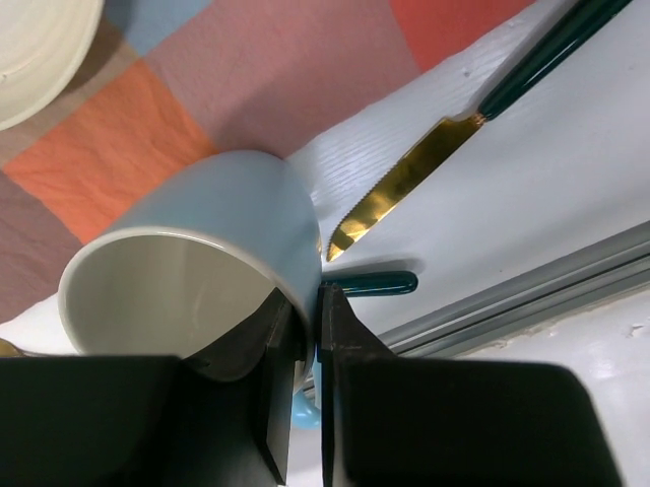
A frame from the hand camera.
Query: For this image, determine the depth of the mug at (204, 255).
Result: 19.7 centimeters.
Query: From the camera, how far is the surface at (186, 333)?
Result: 17.5 centimeters.
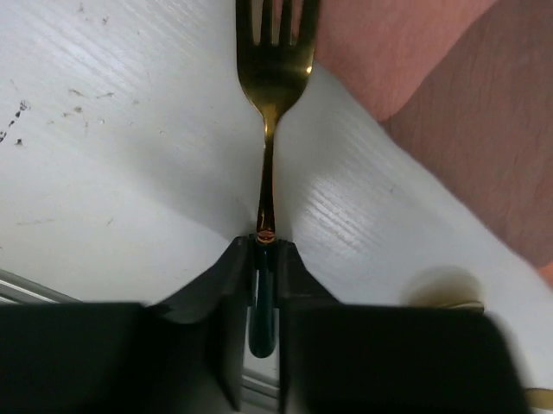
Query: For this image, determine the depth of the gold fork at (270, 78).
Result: 10.5 centimeters.
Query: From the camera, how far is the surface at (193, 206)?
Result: 13.9 centimeters.
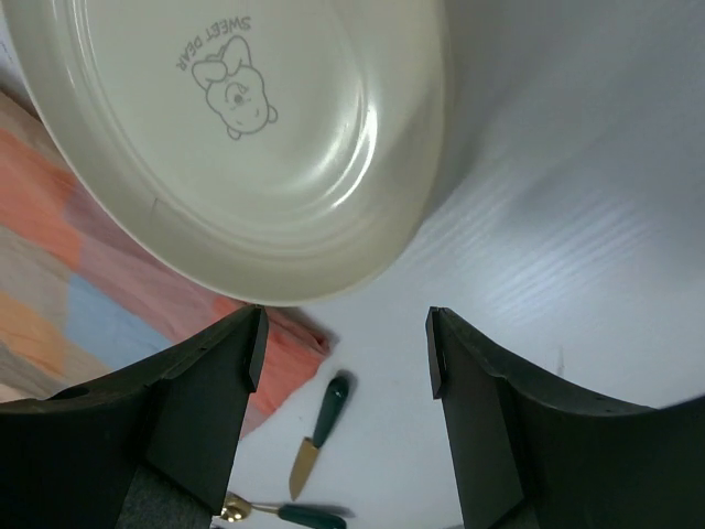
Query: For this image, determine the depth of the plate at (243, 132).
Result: 19.3 centimeters.
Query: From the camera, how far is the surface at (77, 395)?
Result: 7.4 centimeters.
